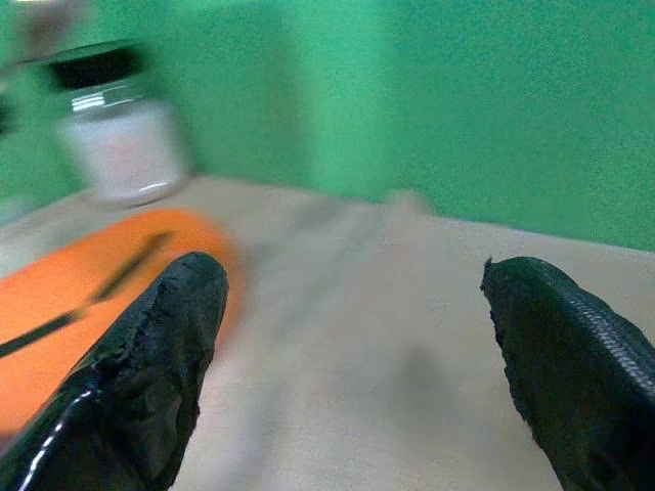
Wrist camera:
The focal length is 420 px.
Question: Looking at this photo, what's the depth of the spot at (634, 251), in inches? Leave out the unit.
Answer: 12.1

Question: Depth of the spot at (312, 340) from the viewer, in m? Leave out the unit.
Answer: 0.286

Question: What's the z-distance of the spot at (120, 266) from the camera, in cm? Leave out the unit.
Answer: 36.7

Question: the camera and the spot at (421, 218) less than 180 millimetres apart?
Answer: nope

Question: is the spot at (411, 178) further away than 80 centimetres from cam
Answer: nope

